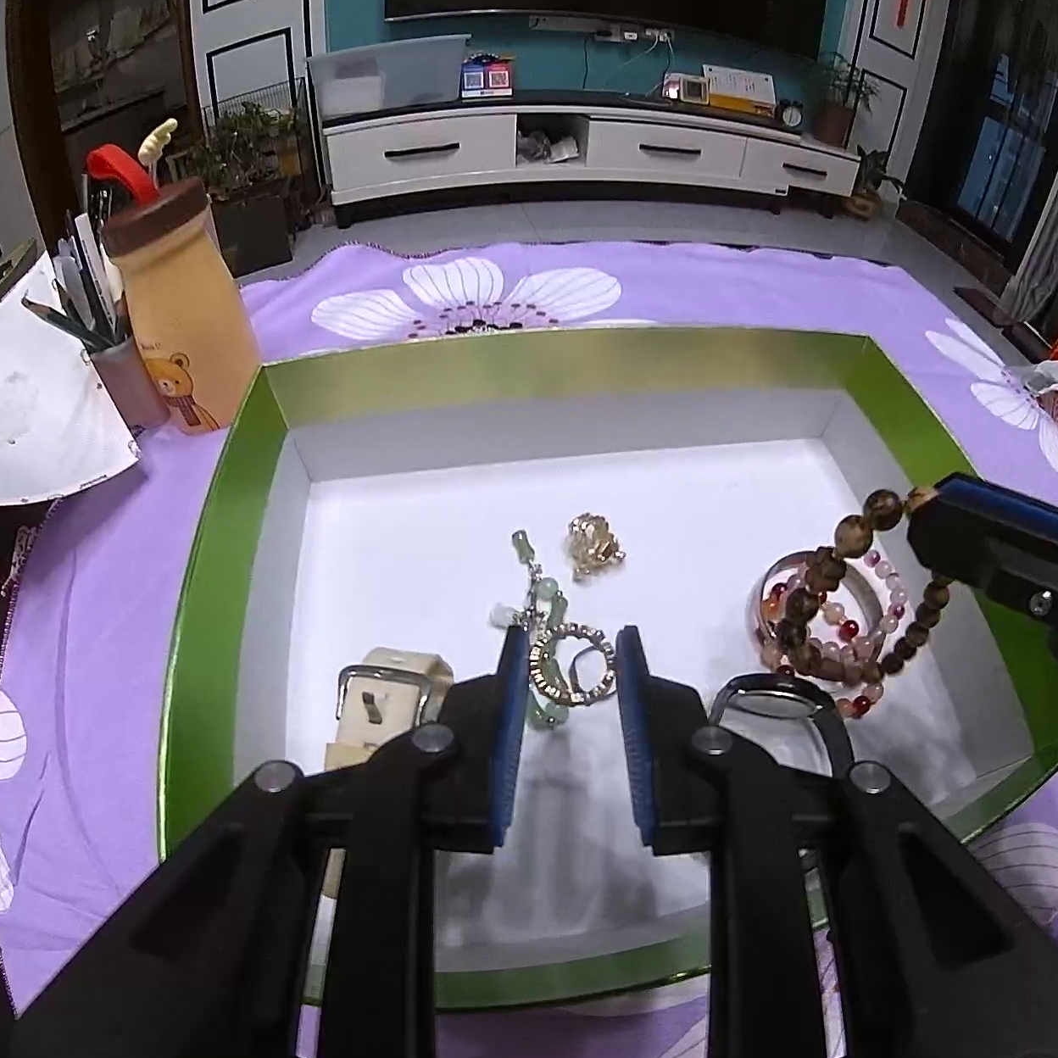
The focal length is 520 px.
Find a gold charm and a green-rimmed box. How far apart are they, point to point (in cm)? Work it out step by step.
Gold charm: pixel (594, 545), depth ≈ 20.4 cm
Green-rimmed box: pixel (570, 348), depth ≈ 19.7 cm
Gap in the image plane ≈ 7.8 cm
Depth gap = 20.4 - 19.7 = 0.7 cm
Straight-line distance = √(gap in the image plane² + depth gap²) = √(7.8² + 0.7²) = 7.8 cm
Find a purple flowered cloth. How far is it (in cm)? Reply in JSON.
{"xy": [654, 283], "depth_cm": 37.2}
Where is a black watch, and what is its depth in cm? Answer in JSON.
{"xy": [779, 689], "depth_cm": 15.1}
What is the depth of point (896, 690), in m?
0.179
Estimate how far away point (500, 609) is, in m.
0.196
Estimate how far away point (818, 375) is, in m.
0.229
